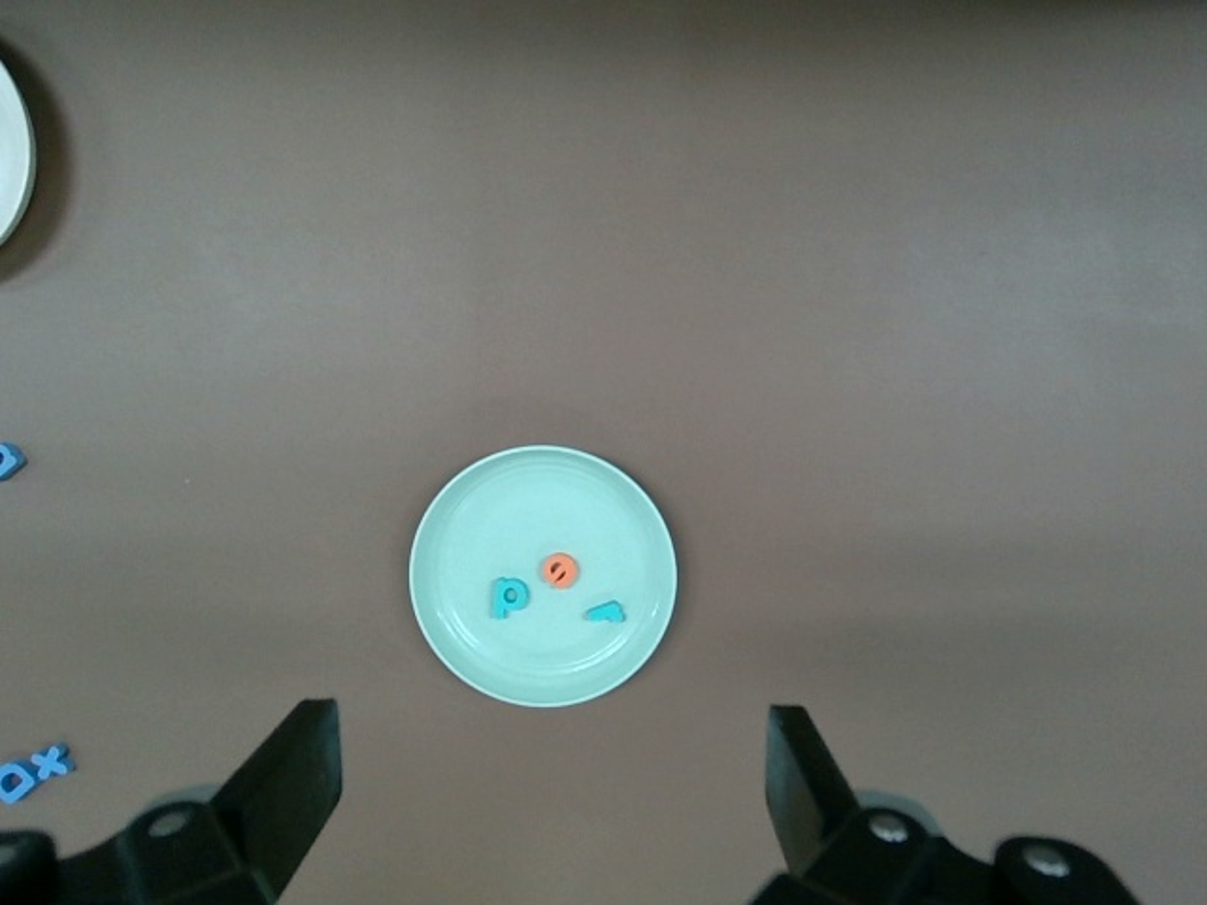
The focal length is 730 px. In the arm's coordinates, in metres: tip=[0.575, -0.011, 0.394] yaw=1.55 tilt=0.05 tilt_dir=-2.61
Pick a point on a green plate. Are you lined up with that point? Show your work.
Green plate: at (545, 498)
Going straight down, the gripper lands at: (603, 498)
Error right in the image ≈ -0.043 m
Error up in the image ≈ 0.000 m
Image right, in the arm's axes = (cos(yaw), sin(yaw)) = (cos(1.55), sin(1.55)) = (0.021, 1.000)
Image up, in the arm's axes = (-sin(yaw), cos(yaw)) = (-1.000, 0.021)
Move = error right × image right + error up × image up = -0.043 × (0.021, 1.000) + 0.000 × (-1.000, 0.021) = (-0.001, -0.043) m
Goal = tip + move = (0.575, -0.011) + (-0.001, -0.043) = (0.574, -0.054) m
Length of the move = √((-0.001)² + (-0.043)²) = 0.043 m
Lined up (within 0.02 m)? 0.043 ≥ 0.02, so no
